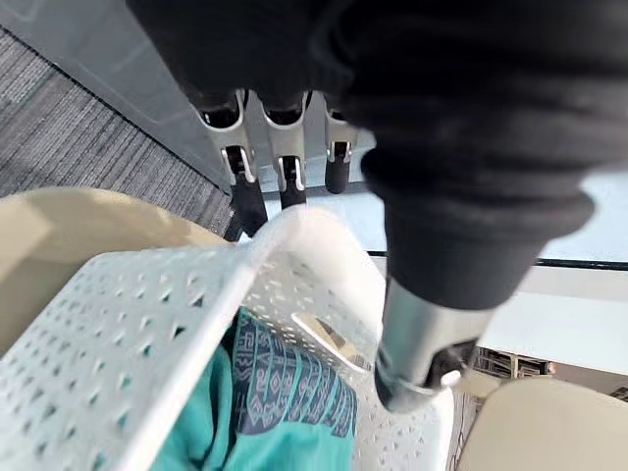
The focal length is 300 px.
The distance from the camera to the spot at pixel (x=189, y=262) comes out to 0.102 m.
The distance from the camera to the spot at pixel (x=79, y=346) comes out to 0.101 m.
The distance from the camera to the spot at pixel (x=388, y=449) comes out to 0.242 m.
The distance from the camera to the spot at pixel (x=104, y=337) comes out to 0.098 m.
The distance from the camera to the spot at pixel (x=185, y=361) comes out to 0.081 m.
